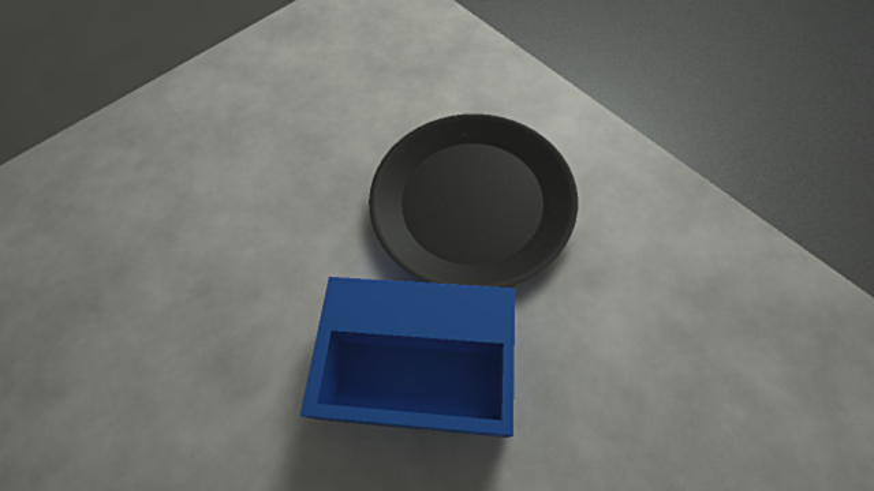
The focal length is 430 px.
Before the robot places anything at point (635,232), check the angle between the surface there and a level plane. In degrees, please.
0 deg
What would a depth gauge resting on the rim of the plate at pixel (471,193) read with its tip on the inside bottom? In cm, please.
1 cm
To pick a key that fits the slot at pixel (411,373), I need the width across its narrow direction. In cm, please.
5 cm
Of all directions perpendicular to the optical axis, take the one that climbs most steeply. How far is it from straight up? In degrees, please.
64 deg
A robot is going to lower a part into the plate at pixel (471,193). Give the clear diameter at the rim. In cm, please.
16 cm
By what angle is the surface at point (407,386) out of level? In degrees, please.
0 deg
